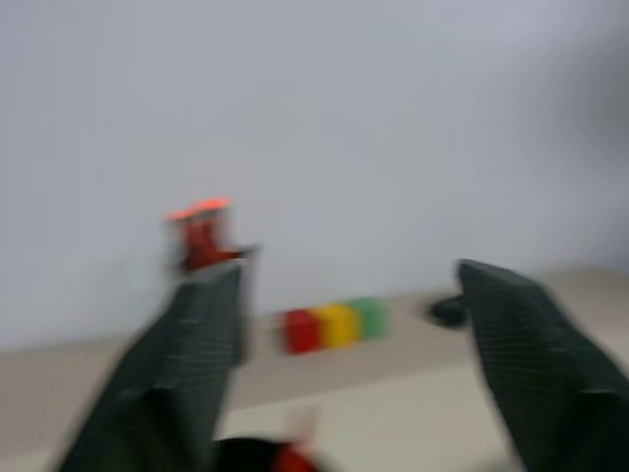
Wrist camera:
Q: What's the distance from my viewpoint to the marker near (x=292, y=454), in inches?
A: About 6.5 inches
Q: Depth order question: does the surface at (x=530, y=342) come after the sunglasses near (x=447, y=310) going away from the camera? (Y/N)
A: N
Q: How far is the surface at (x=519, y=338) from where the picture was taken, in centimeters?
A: About 7.2 centimeters
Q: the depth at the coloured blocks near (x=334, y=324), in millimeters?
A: About 457 millimeters
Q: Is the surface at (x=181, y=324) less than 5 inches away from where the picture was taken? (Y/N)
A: Y
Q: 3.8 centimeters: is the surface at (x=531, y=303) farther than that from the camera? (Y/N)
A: Y
